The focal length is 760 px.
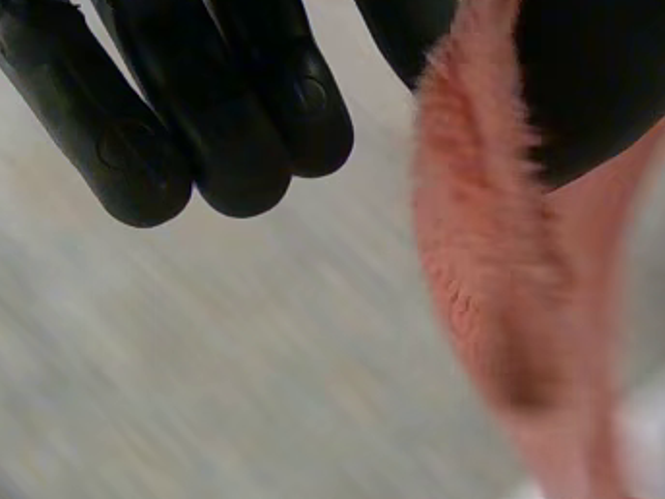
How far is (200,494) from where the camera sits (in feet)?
1.980

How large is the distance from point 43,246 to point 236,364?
0.573 feet

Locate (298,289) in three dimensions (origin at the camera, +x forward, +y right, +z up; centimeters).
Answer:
(58.3, -2.6, -3.0)

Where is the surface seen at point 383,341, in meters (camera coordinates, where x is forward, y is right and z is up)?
(0.588, 0.039, -0.070)

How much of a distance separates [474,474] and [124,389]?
28.2cm

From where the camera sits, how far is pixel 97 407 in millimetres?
597

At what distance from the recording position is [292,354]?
58.9 cm

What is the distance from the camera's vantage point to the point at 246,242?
578mm

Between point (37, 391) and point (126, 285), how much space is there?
0.369 feet

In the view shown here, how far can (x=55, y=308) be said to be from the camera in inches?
23.16

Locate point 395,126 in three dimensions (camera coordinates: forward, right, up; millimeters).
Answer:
(569, 47, 92)

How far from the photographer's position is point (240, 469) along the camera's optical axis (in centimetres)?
60.1

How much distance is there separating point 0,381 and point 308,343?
0.803 feet

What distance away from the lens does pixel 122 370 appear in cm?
59.3

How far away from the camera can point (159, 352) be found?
59.0 centimetres

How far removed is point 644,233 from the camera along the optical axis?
22.87 inches

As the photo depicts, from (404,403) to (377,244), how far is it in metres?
0.126

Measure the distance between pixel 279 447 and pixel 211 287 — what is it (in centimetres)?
13.7
